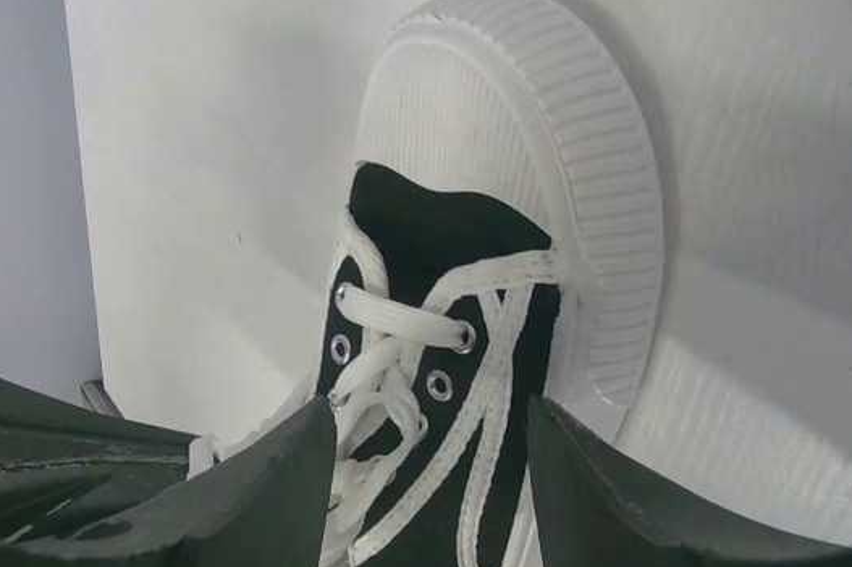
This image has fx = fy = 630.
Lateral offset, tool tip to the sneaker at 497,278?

Estimate: 1.6 centimetres right.

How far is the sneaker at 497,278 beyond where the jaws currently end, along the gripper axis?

2.5 centimetres.

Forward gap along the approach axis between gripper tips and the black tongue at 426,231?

Still 4.8 centimetres.

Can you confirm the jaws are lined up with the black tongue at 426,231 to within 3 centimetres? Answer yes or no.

Yes.

